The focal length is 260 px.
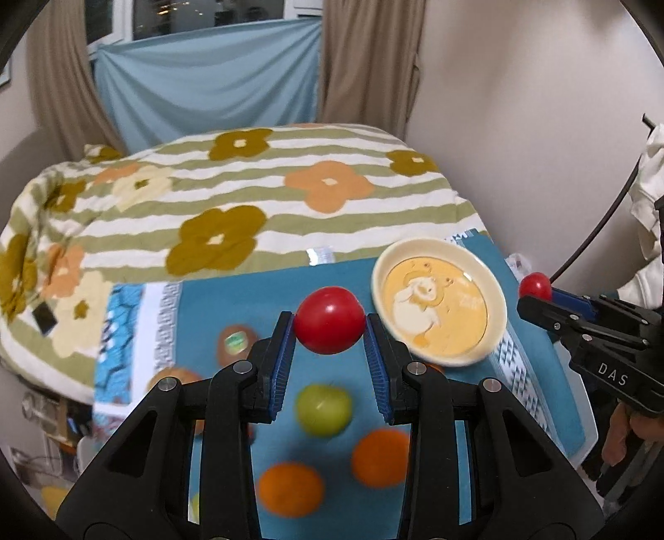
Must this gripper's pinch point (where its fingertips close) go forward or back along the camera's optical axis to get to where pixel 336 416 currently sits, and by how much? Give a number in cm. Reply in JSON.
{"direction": "forward", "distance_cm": 6.2}

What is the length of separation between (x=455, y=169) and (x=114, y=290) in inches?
50.76

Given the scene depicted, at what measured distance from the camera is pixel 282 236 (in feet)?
2.141

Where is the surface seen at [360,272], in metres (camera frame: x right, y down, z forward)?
(0.042, 0.026, 0.365)

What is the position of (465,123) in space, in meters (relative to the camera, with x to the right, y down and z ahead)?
(0.600, -0.579, 0.915)

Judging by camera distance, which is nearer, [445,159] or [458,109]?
[458,109]

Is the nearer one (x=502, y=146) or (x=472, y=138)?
(x=502, y=146)

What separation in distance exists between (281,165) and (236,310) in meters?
0.702

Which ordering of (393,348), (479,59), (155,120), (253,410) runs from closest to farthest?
(253,410)
(393,348)
(479,59)
(155,120)

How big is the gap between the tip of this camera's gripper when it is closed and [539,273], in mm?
161

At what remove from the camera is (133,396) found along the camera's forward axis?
7.80 inches

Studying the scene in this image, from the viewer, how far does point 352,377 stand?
259 mm

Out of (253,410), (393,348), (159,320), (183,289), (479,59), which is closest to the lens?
(253,410)

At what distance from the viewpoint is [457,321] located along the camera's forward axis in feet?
1.015

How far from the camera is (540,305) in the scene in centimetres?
12.6

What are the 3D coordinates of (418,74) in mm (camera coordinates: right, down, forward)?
(476, -971, 1073)

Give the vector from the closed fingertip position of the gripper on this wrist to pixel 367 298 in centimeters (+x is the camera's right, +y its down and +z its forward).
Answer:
(4.9, 2.4, 20.3)

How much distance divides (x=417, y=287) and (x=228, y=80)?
1.410 meters

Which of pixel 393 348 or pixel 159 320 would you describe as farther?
pixel 159 320

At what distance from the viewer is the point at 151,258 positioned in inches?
22.59

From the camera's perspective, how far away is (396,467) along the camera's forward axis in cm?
15.5

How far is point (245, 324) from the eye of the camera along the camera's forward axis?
0.292m

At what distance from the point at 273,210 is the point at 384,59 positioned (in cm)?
112.4

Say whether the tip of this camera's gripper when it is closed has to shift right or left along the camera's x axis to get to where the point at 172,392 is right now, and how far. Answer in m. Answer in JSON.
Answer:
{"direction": "left", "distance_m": 0.047}

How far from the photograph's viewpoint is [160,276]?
0.542 metres

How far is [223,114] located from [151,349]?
4.551 feet

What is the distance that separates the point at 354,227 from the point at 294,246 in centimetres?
18.4
